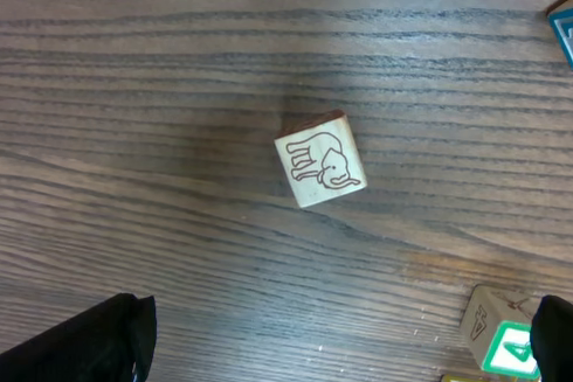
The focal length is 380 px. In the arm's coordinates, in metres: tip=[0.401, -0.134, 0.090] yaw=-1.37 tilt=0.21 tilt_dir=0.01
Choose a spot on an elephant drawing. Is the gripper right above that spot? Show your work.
Elephant drawing: pixel (325, 168)
Going straight down, the gripper lands at: (319, 203)
Offset right in the picture ≈ 0.002 m
Offset up in the picture ≈ 0.024 m
Picture right, in the arm's axes = (cos(yaw), sin(yaw)) = (cos(-1.37), sin(-1.37)) = (0.199, -0.980)
Picture up, in the arm's axes = (-sin(yaw), cos(yaw)) = (0.980, 0.199)
Move = offset right × picture right + offset up × picture up = 0.002 × (0.199, -0.980) + 0.024 × (0.980, 0.199) = (0.024, 0.003) m
Target = tip + move = (0.401, -0.134) + (0.024, 0.003) = (0.425, -0.131) m
Length of the move = √(0.024² + 0.003²) = 0.024 m
Lined up (within 0.02 m)? 0.024 ≥ 0.02, so no
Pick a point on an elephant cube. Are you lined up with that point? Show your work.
Elephant cube: pixel (316, 146)
Going straight down, the gripper lands at: (319, 203)
Offset right in the picture ≈ -0.002 m
Offset up in the picture ≈ 0.033 m
Picture right, in the arm's axes = (cos(yaw), sin(yaw)) = (cos(-1.37), sin(-1.37)) = (0.199, -0.980)
Picture up, in the arm's axes = (-sin(yaw), cos(yaw)) = (0.980, 0.199)
Move = offset right × picture right + offset up × picture up = -0.002 × (0.199, -0.980) + 0.033 × (0.980, 0.199) = (0.032, 0.009) m
Target = tip + move = (0.401, -0.134) + (0.032, 0.009) = (0.433, -0.125) m
Length of the move = √(0.032² + 0.009²) = 0.033 m
Lined up (within 0.02 m)? 0.033 ≥ 0.02, so no
